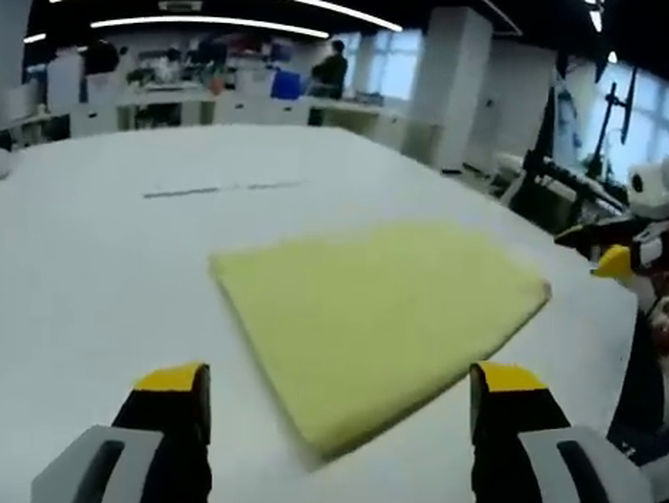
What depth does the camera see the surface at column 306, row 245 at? 0.358 metres
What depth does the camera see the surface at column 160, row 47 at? 3.745 metres
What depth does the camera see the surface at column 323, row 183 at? 0.557 metres
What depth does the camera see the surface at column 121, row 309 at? 0.214 metres
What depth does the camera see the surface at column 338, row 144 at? 0.887 metres
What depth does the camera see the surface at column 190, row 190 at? 0.431 metres
